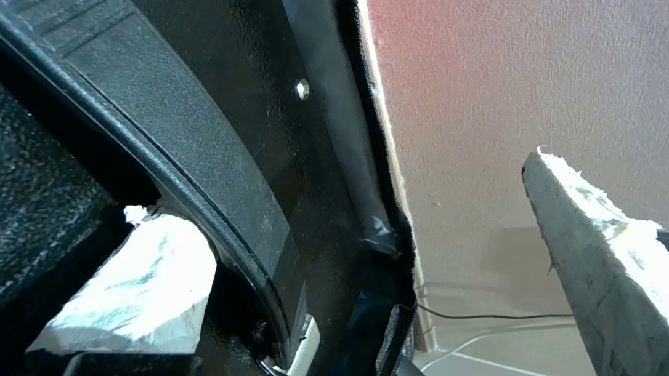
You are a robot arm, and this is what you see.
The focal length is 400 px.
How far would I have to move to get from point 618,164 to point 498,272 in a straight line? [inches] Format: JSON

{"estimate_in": 10.8}

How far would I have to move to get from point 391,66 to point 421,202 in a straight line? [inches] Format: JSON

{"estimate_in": 8.6}

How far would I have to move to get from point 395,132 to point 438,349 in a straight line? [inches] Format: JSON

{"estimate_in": 18.7}

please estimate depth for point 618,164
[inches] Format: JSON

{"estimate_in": 15.2}

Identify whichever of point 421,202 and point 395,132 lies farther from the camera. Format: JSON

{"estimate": "point 421,202"}

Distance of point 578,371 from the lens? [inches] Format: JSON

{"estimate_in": 25.3}

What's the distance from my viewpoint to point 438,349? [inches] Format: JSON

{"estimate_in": 29.5}

